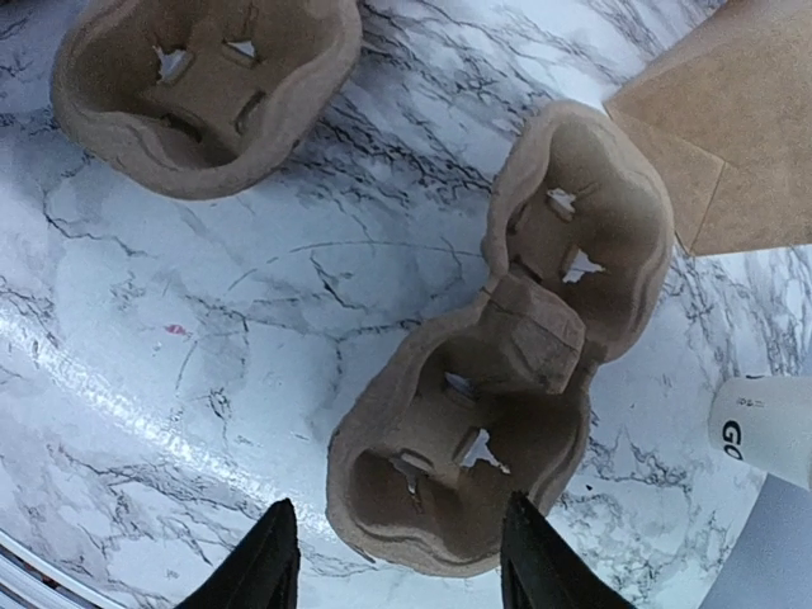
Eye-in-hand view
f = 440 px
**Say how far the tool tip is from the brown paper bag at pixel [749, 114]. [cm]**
about 23.4 centimeters

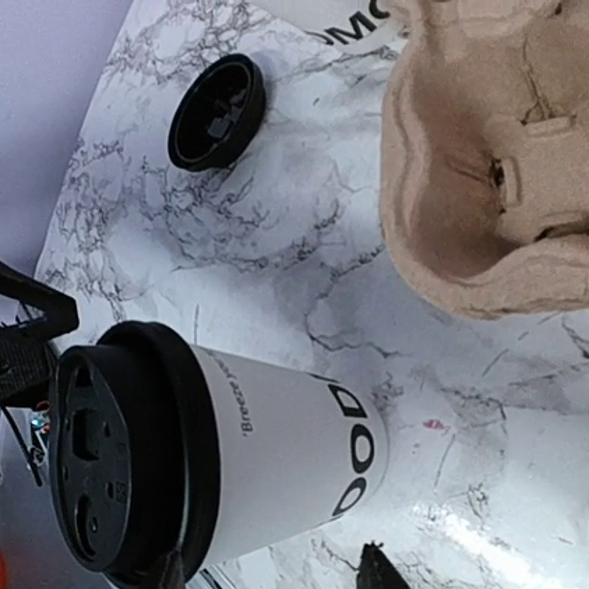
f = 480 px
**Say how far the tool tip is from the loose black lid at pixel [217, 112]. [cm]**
about 31.5 centimeters

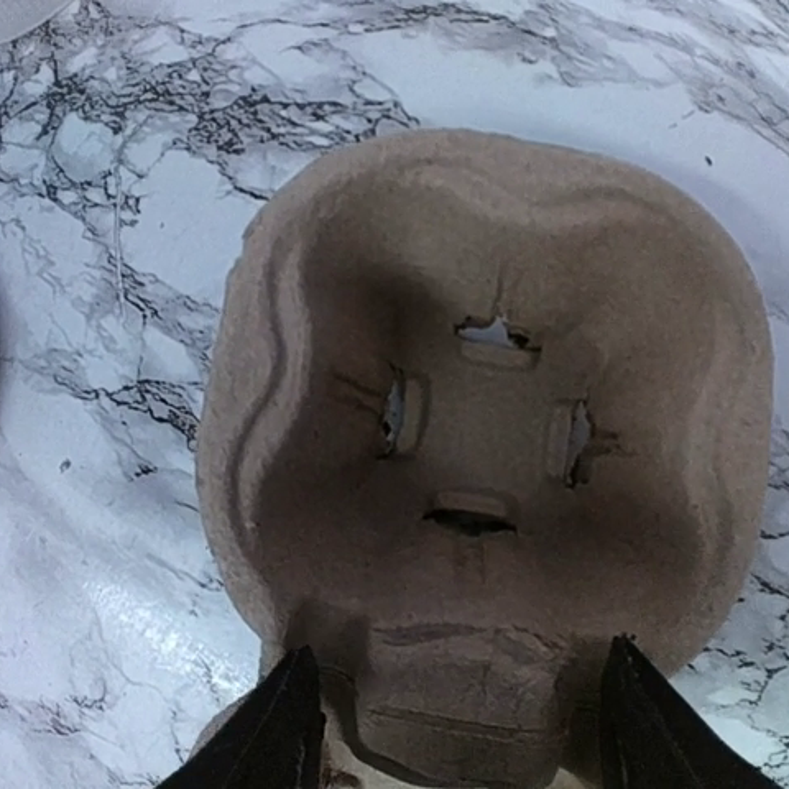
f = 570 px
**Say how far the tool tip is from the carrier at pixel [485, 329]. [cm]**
about 7.9 centimeters

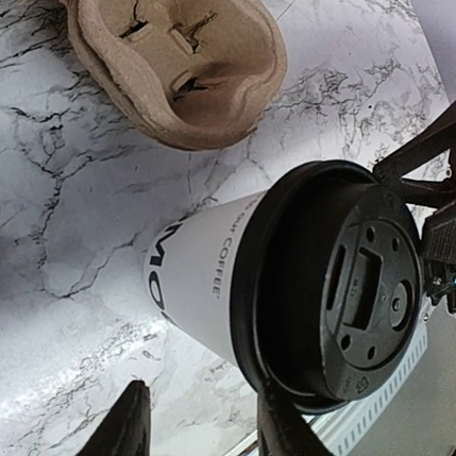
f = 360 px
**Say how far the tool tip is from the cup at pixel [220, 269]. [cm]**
about 4.0 centimeters

